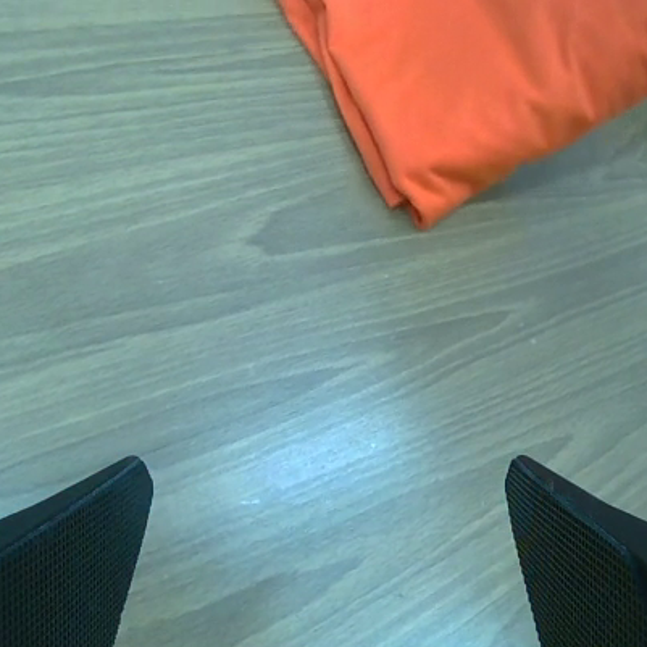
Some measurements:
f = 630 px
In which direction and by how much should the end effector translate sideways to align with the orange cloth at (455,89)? right: 6 cm
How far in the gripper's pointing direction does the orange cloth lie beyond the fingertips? 24 cm
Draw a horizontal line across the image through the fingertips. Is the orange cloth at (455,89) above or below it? above
